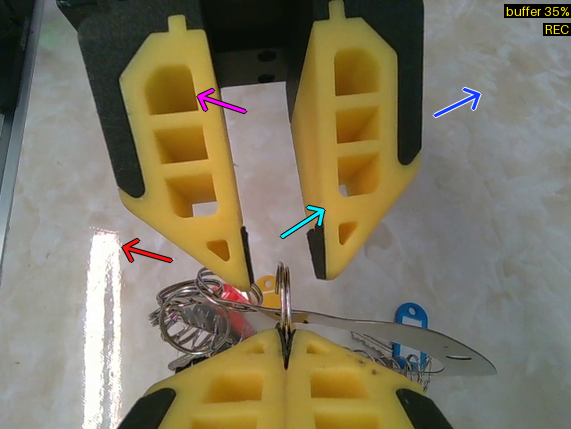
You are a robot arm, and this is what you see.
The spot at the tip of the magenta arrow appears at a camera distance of 7.8 centimetres.
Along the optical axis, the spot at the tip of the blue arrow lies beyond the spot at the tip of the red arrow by 9.2 centimetres.
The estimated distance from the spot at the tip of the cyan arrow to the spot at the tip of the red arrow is 21.8 centimetres.
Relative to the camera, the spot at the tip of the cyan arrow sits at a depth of 8.8 centimetres.
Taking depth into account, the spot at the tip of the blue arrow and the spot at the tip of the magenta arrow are 36.3 centimetres apart.
